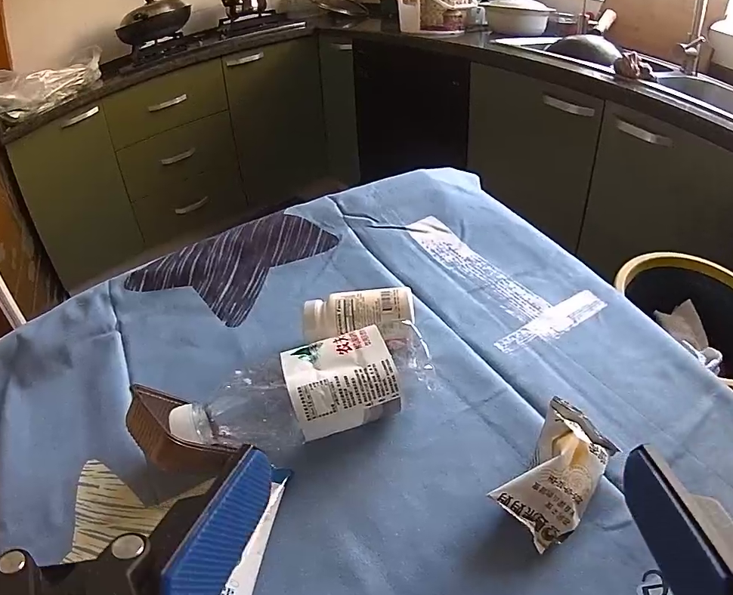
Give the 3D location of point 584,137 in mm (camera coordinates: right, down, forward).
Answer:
(445, -348, 861)

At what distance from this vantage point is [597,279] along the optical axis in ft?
1.354

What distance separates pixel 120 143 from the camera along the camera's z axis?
149.7 cm

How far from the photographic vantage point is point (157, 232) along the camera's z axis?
1.782m

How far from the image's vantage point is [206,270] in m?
0.456

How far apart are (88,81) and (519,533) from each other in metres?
1.976

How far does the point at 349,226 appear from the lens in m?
0.494

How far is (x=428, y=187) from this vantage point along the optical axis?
534 mm

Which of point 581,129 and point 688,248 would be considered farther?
point 581,129

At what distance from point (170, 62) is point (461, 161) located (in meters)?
1.121

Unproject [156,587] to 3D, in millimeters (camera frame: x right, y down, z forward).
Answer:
(-40, 50, 65)

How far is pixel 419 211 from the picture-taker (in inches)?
20.01

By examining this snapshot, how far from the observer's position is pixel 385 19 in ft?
5.171

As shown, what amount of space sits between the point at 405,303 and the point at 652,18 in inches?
51.36

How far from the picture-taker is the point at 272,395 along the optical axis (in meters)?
0.281

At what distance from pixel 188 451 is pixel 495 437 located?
200mm

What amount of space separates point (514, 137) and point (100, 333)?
98.0cm

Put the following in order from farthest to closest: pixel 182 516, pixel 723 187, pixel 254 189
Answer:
pixel 254 189 → pixel 723 187 → pixel 182 516

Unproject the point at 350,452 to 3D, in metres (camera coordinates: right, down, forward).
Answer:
(-0.013, 0.103, 0.300)

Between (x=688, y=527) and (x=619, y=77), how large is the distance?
0.962m

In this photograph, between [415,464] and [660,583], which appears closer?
[660,583]

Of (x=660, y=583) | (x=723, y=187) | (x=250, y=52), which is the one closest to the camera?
(x=660, y=583)

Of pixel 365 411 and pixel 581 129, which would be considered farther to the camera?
pixel 581 129
